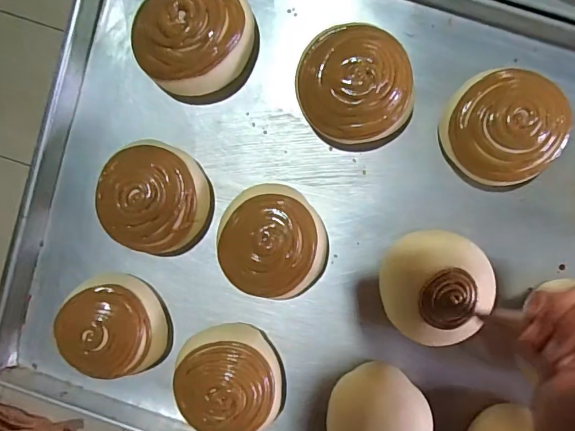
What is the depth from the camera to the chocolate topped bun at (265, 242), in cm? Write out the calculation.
Edges: (272, 183), (272, 299)
True size parallel to the image plane ≈ 10.0 cm
Size in pixels = 299 - 183 = 116 px
Focal length ≈ 440 px
Distance from the camera = focal length · true size / size in pixels = 440 · 10.0 / 116 = 37.9 cm
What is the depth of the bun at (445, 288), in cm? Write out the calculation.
Edges: (378, 286), (496, 286)
True size parallel to the image plane ≈ 10.0 cm
Size in pixels = 496 - 378 = 118 px
Distance from the camera = focal length · true size / size in pixels = 440 · 10.0 / 118 = 37.3 cm
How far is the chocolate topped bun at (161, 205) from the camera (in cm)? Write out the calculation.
Edges: (95, 198), (214, 198)
True size parallel to the image plane ≈ 10.5 cm
Size in pixels = 214 - 95 = 119 px
Distance from the camera = focal length · true size / size in pixels = 440 · 10.5 / 119 = 38.8 cm
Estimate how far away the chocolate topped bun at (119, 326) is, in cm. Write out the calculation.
Edges: (53, 329), (172, 329)
True size parallel to the image plane ≈ 11.0 cm
Size in pixels = 172 - 53 = 119 px
Distance from the camera = focal length · true size / size in pixels = 440 · 11.0 / 119 = 40.7 cm
